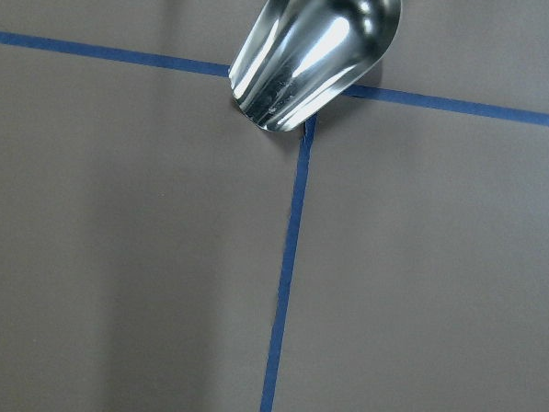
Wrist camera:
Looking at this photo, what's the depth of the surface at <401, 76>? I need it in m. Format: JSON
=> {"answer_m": 0.357}
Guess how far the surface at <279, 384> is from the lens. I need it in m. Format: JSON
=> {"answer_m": 0.362}
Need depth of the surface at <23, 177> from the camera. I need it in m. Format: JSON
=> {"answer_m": 0.360}
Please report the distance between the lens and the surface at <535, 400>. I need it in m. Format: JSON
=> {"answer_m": 0.362}
